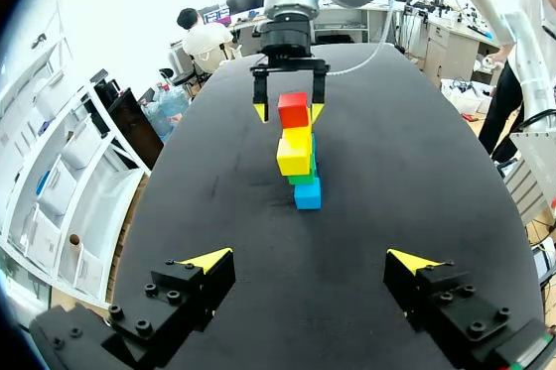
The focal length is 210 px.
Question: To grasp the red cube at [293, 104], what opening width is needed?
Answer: 30 millimeters

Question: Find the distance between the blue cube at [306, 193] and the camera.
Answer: 249 millimeters

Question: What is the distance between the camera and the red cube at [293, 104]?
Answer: 214 millimeters

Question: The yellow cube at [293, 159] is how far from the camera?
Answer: 210 millimeters

